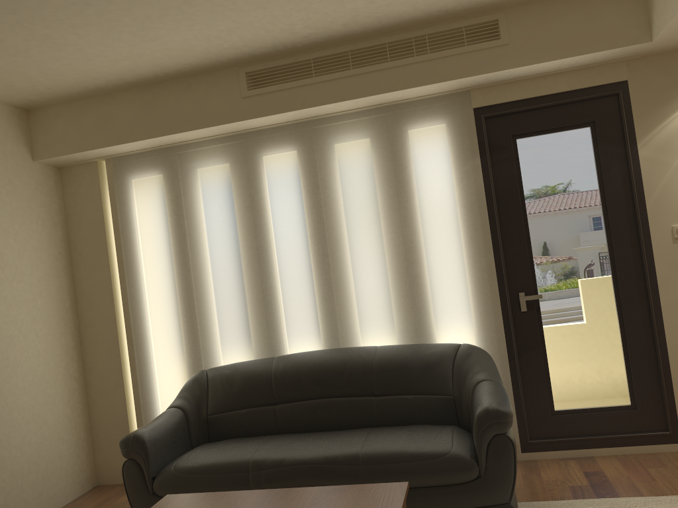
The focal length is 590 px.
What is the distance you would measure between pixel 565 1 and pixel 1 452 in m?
4.66

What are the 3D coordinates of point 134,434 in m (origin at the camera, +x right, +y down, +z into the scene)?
(-1.23, 1.09, 3.53)

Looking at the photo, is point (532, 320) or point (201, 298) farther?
point (201, 298)

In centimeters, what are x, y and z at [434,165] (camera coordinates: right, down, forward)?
(67, -63, 415)

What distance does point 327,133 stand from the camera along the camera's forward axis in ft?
14.2

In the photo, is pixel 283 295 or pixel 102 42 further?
pixel 283 295

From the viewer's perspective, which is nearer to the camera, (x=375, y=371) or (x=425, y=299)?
(x=375, y=371)

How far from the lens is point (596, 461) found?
3.85 meters

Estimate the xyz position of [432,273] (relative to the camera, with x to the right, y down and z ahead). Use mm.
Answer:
(658, 138, 4153)

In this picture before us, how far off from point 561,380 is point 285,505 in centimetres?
232

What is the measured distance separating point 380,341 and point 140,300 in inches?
75.7

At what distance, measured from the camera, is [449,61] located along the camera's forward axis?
12.6 feet

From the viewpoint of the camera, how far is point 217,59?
4017mm

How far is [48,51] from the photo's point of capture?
3.55 m

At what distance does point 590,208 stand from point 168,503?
10.4 ft

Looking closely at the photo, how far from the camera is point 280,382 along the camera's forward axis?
13.0 feet

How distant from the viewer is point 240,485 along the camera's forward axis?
131 inches

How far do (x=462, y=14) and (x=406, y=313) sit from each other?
6.70 ft

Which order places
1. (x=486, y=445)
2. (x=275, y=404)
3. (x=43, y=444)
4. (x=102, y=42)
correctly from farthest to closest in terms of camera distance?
(x=43, y=444), (x=275, y=404), (x=102, y=42), (x=486, y=445)

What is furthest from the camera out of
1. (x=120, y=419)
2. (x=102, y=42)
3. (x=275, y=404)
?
(x=120, y=419)

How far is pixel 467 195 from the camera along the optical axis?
4.10 meters

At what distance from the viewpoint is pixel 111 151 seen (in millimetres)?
4511

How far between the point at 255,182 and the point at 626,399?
3.02 metres
